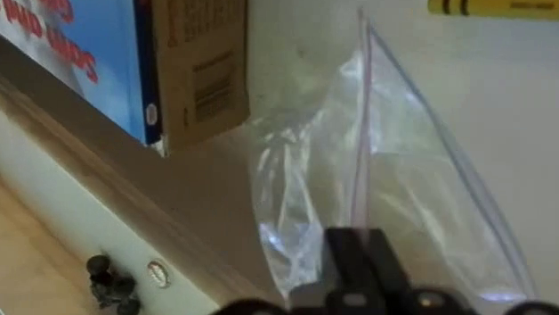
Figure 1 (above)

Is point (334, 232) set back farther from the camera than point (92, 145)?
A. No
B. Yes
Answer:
A. No
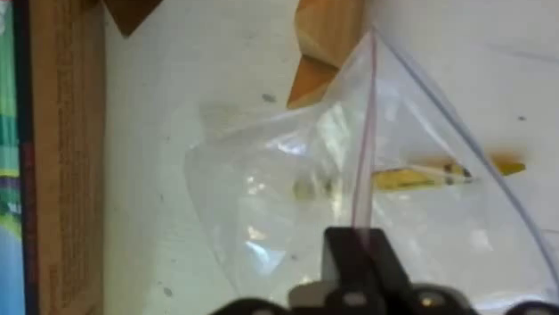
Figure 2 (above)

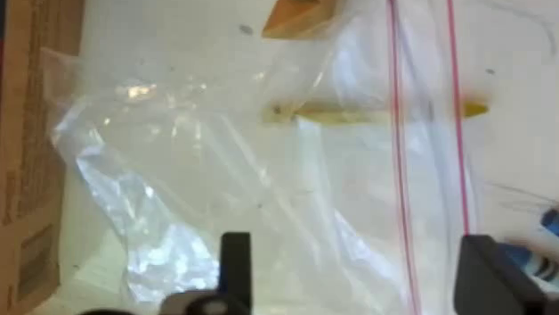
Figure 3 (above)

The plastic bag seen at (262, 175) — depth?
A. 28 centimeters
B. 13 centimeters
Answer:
A. 28 centimeters
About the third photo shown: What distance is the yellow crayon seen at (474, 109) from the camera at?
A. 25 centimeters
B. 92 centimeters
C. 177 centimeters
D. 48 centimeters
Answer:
A. 25 centimeters
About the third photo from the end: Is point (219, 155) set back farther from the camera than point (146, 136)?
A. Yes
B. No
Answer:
A. Yes
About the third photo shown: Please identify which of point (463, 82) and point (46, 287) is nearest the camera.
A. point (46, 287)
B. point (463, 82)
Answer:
B. point (463, 82)
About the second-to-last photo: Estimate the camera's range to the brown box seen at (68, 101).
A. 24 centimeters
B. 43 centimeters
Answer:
A. 24 centimeters
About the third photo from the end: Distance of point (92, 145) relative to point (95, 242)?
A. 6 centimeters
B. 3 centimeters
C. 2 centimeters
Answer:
A. 6 centimeters
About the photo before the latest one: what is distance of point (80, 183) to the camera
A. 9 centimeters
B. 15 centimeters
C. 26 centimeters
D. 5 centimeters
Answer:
C. 26 centimeters
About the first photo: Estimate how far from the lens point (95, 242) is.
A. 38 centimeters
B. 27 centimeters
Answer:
A. 38 centimeters
